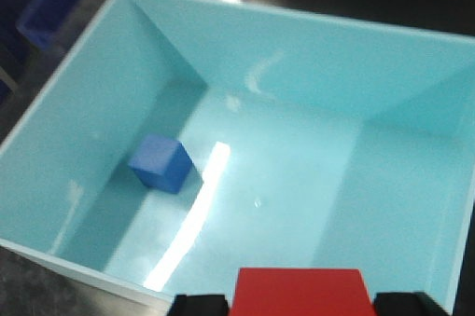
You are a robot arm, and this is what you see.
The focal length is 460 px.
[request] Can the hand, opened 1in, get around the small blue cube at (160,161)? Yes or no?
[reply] No.
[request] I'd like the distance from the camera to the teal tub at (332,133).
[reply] 16.6in.
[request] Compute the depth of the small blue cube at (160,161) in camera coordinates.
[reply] 15.0in.
